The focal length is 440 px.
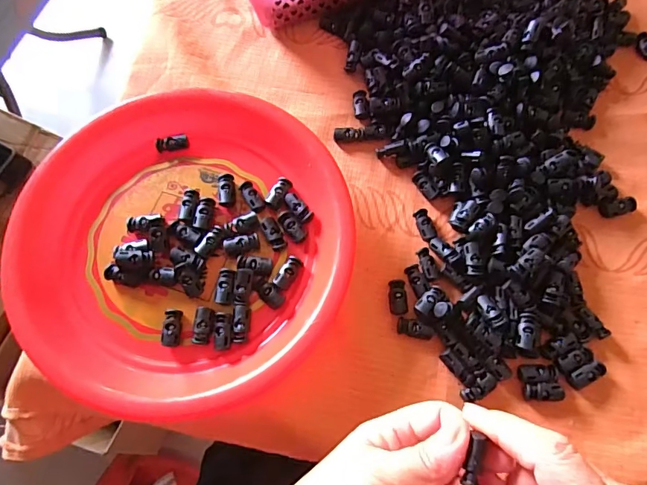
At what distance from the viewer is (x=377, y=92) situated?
412 mm

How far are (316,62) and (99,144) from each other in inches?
8.54

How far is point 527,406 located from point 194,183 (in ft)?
1.035

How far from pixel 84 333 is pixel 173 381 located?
0.078 meters

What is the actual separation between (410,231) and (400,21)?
0.202m

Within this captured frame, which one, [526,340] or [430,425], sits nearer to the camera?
[430,425]

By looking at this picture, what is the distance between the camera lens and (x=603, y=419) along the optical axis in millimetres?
326

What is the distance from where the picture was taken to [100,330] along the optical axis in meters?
0.334

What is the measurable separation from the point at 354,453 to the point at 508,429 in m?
0.083

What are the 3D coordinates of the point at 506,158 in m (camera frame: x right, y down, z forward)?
(0.152, -0.070, 0.369)

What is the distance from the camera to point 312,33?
44.9 centimetres

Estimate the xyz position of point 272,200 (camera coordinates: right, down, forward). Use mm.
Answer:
(-42, -34, 364)

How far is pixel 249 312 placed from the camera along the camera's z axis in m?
0.333

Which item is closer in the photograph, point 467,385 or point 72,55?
point 467,385

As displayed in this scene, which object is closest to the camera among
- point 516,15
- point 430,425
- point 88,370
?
point 430,425

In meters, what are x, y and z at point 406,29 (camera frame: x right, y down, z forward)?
(0.077, -0.198, 0.412)

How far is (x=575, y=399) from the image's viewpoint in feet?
1.086

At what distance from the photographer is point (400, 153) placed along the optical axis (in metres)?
0.390

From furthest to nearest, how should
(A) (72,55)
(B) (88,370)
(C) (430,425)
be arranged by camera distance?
(A) (72,55), (B) (88,370), (C) (430,425)

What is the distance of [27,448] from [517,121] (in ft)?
1.621

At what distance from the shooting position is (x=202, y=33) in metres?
0.452

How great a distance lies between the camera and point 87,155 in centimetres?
36.4

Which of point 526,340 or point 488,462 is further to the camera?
point 526,340
